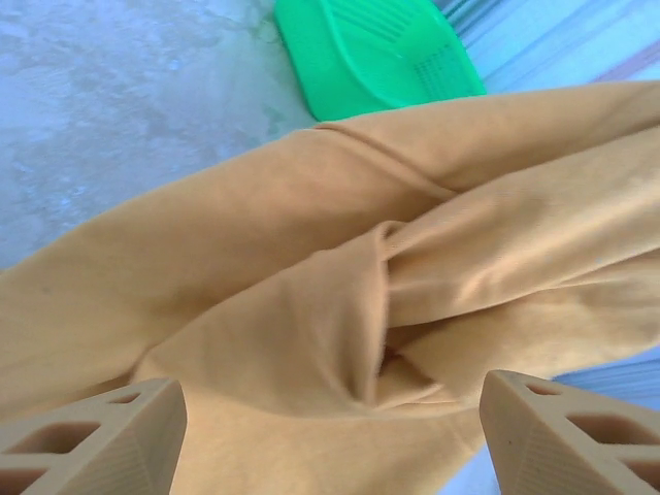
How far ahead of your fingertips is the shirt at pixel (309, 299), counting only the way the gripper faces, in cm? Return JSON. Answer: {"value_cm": 4.2}
